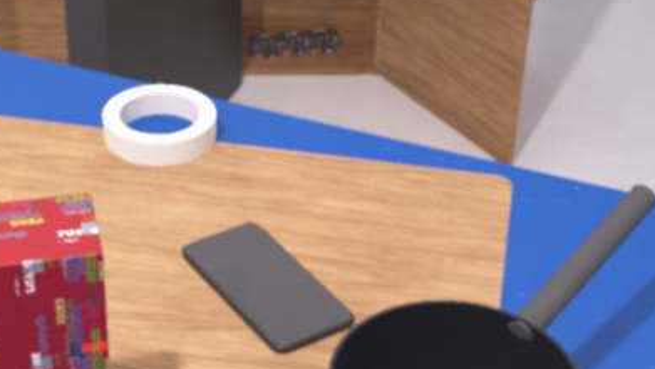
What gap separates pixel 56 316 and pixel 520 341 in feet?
1.076

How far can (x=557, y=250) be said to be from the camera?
4.176ft

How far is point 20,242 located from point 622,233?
1.466 feet

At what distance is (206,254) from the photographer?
48.66 inches

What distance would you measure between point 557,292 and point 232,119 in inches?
18.42

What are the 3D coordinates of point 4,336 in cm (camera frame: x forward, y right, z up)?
(94.0, -20.4, -9.6)

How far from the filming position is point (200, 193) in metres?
1.323

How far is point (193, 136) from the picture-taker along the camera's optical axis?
1.355 metres

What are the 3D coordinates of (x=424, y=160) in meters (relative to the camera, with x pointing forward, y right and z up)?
(1.382, 0.090, 0.023)

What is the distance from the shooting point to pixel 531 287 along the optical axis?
1229 mm

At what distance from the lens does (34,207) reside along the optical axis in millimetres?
961

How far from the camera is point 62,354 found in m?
0.960

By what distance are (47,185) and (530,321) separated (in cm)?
49.1

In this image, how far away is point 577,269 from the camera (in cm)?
107.6

